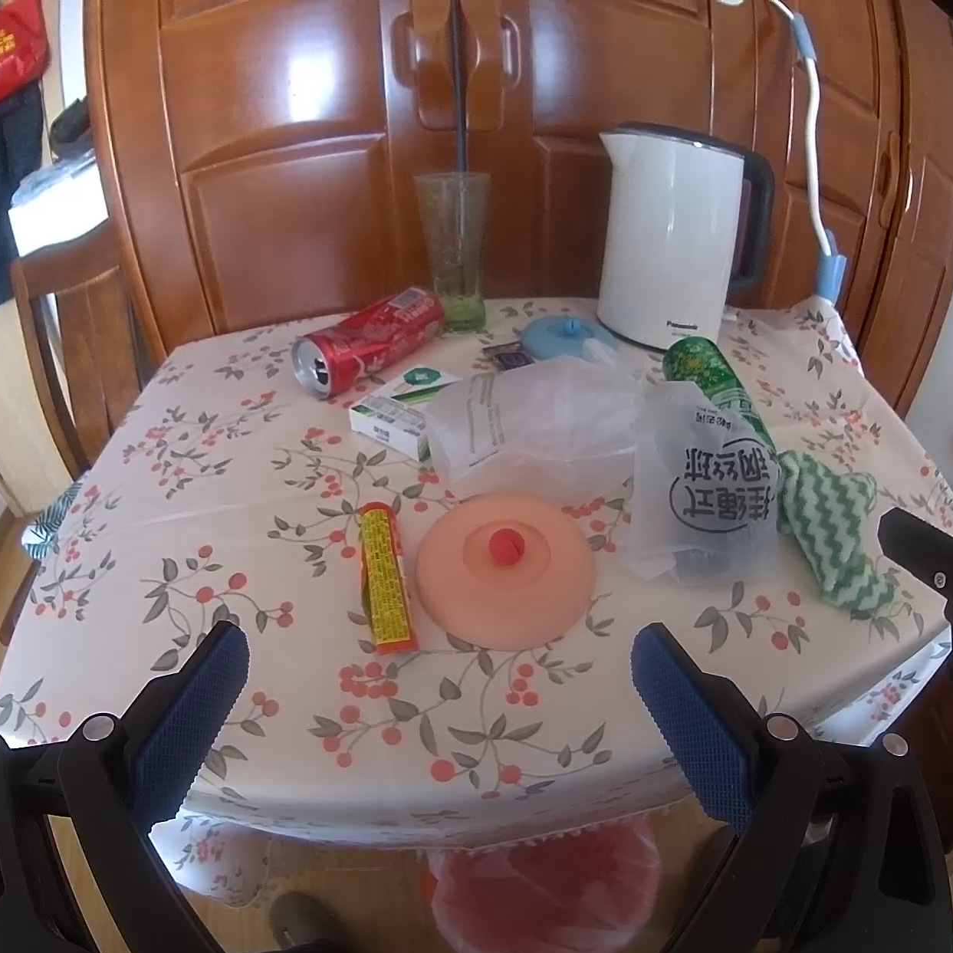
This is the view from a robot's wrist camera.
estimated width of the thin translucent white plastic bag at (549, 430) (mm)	73
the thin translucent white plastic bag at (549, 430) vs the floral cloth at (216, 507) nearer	thin translucent white plastic bag
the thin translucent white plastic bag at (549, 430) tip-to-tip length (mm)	118
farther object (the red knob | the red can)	red can
